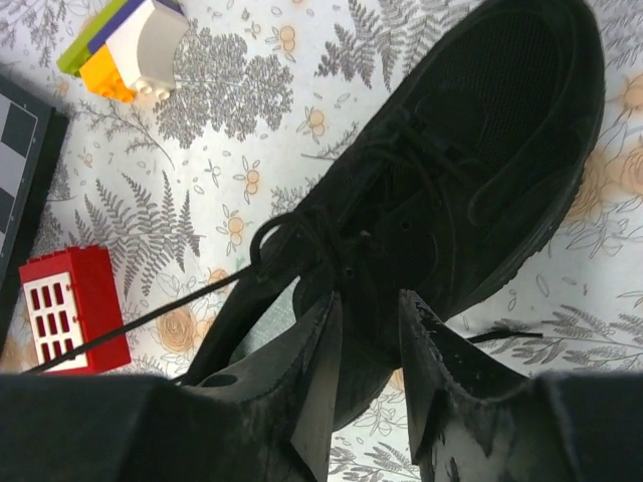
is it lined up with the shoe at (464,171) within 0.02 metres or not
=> No.
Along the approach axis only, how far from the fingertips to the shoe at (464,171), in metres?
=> Around 0.053 metres.
